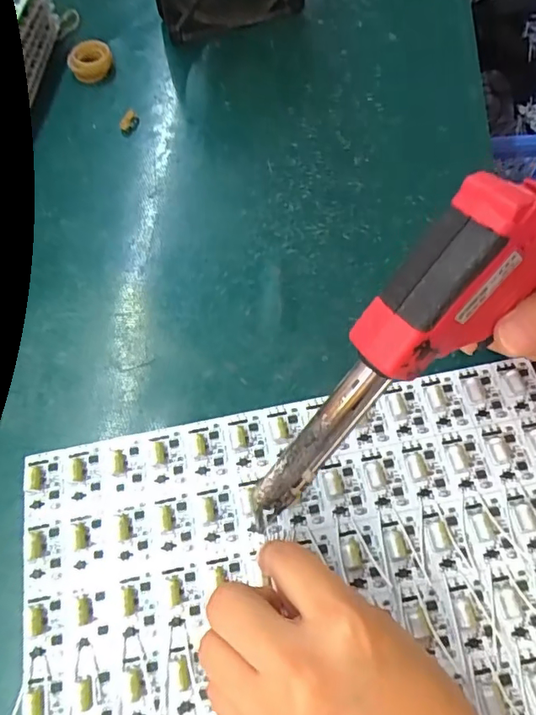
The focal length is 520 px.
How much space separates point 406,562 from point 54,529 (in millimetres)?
182

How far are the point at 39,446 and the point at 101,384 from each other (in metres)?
0.048

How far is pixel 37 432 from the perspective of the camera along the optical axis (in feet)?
0.972

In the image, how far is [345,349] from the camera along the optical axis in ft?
1.026

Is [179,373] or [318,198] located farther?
[318,198]

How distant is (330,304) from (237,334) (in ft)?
0.203

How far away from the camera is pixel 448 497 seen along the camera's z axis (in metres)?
0.272

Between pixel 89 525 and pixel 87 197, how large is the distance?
224 millimetres

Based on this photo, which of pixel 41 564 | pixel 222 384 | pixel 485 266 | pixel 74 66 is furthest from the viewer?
pixel 74 66

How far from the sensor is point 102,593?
0.259 metres

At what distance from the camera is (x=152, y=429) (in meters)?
0.296

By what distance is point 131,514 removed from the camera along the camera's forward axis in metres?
0.274

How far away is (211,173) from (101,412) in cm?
19.3

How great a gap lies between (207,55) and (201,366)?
0.285 meters

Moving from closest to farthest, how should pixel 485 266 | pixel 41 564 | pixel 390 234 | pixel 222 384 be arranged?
pixel 485 266 → pixel 41 564 → pixel 222 384 → pixel 390 234

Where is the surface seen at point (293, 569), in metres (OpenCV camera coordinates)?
(0.010, 0.084, 0.206)

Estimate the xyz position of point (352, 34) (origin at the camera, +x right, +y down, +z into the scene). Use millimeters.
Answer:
(71, -269, 435)

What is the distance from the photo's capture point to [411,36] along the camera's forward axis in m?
0.423

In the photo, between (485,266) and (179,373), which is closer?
(485,266)

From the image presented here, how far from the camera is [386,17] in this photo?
43.8 cm

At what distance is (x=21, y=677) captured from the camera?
0.245 meters

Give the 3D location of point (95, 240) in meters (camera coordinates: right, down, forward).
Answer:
(-0.117, -0.079, 0.354)

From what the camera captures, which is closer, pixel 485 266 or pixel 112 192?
pixel 485 266
